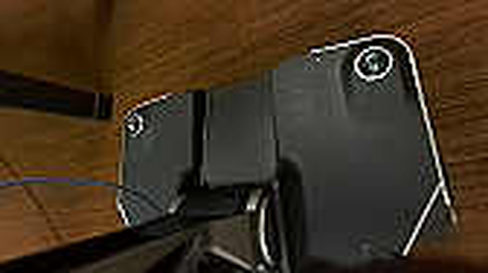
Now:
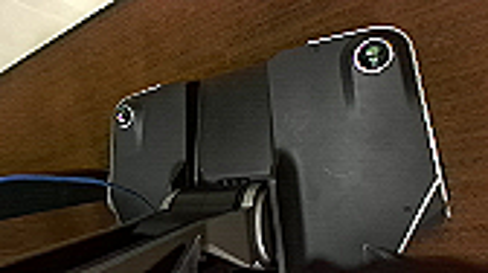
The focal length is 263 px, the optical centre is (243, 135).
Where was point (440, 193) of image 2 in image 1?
[442, 196]
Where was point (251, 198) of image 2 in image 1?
[254, 204]
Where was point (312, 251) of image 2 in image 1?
[315, 252]
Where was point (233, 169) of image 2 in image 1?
[238, 176]
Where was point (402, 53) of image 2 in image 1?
[402, 60]
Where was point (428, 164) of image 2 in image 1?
[431, 170]
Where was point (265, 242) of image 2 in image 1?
[268, 244]
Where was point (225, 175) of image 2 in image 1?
[230, 181]
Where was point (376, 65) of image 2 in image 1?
[376, 72]
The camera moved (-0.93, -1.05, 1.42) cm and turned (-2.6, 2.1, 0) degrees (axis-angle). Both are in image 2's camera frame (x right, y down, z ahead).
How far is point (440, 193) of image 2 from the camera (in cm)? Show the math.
In image 1: (442, 196)
Lens distortion: small
Without the rotation = (442, 196) rotated by (2.6, -2.1, 0) degrees = (426, 182)
Shift in x = 426 - 440 = -14 px
Pixels from centre = 426 - 243 = 183 px
Depth = (focal length * move right - pixels from centre * move ahead) / shift = (263 * (-0.93) - 183 * 1.42) / (-14) = (-244.59 - 259.86) / (-14) = -504.45 / (-14) = 36.0 cm
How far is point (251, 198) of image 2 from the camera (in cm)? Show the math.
In image 1: (254, 204)
Lens distortion: small
Without the rotation = (254, 204) rotated by (2.6, -2.1, 0) degrees = (244, 191)
Shift in x = 244 - 251 = -7 px, too small to triangulate
Depth by eye ~ 37.3 cm
